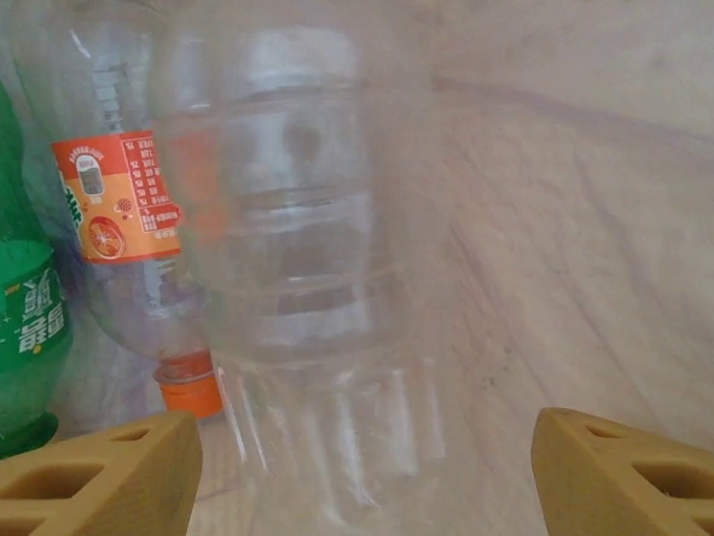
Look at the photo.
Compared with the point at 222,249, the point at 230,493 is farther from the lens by 94 millimetres.
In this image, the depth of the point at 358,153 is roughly 162 millimetres.
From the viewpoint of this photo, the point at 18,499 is 63 millimetres away.
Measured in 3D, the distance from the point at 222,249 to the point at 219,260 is 4 millimetres.
